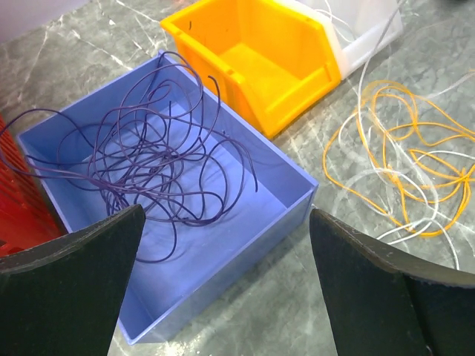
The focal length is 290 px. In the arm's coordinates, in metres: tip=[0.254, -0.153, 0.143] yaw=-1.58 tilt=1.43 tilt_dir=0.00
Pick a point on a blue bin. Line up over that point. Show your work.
Blue bin: at (168, 292)
Where the gripper would land: (237, 256)
Offset right in the picture: about -0.066 m
Offset up in the picture: about -0.015 m
Picture right, in the arm's axes = (cos(yaw), sin(yaw)) = (cos(-1.58), sin(-1.58)) = (-0.009, -1.000)
Picture up, in the arm's axes = (-sin(yaw), cos(yaw)) = (1.000, -0.009)
Move = offset right * picture right + offset up * picture up = -0.066 * (-0.009, -1.000) + (-0.015) * (1.000, -0.009) = (-0.014, 0.066) m
New position = tip + move = (0.254, -0.153) + (-0.014, 0.066) = (0.240, -0.087) m
Distance to move = sqrt((-0.014)^2 + 0.066^2) = 0.067 m
Lined up already (within 0.02 m)? 0.067 >= 0.02, so no
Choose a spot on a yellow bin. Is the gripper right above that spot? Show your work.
Yellow bin: at (268, 55)
Where the gripper would land: (237, 256)
Offset right in the picture: about 0.034 m
Offset up in the picture: about 0.286 m
Picture right, in the arm's axes = (cos(yaw), sin(yaw)) = (cos(-1.58), sin(-1.58)) = (-0.009, -1.000)
Picture up, in the arm's axes = (-sin(yaw), cos(yaw)) = (1.000, -0.009)
Move = offset right * picture right + offset up * picture up = 0.034 * (-0.009, -1.000) + 0.286 * (1.000, -0.009) = (0.286, -0.037) m
New position = tip + move = (0.254, -0.153) + (0.286, -0.037) = (0.540, -0.190) m
Distance to move = sqrt(0.286^2 + (-0.037)^2) = 0.288 m
Lined up (within 0.02 m)? 0.288 >= 0.02, so no
